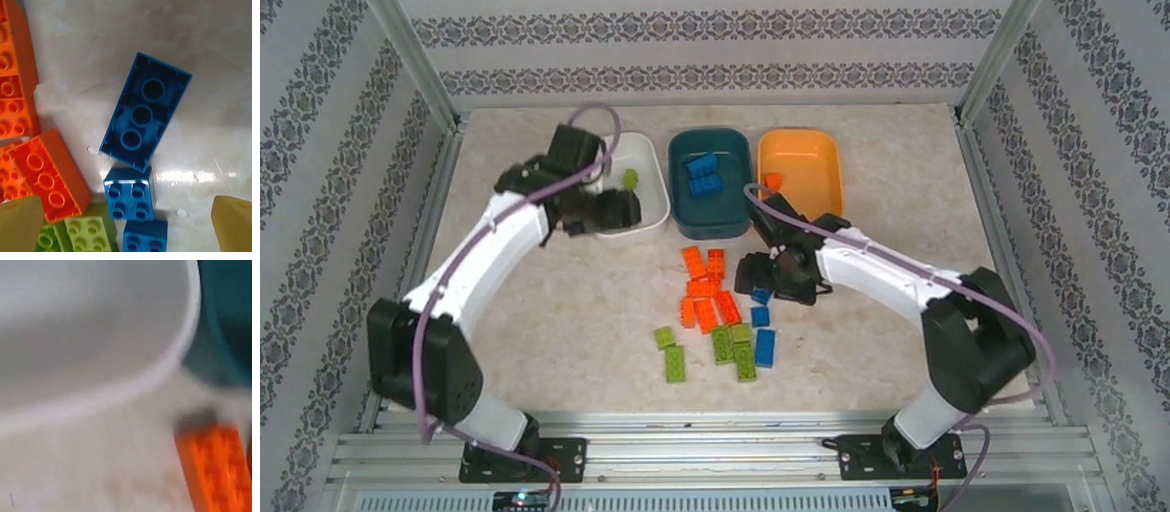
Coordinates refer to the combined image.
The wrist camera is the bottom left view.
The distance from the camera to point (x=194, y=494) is 273 mm.
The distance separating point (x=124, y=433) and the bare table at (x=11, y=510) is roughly 77 mm.
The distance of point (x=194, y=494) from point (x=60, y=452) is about 83 mm.
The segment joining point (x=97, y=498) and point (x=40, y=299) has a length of 114 mm.
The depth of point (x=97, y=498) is 259 mm.
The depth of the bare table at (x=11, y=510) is 242 mm.
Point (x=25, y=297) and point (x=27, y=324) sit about 14 mm from each other.
